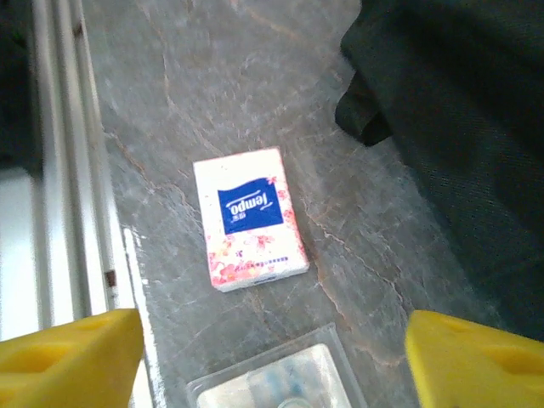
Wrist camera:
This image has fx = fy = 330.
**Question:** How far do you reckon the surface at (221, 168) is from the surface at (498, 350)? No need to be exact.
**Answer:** 0.16 m

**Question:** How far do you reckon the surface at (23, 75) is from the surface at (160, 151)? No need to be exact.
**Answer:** 0.12 m

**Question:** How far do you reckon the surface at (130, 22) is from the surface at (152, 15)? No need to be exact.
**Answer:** 0.02 m

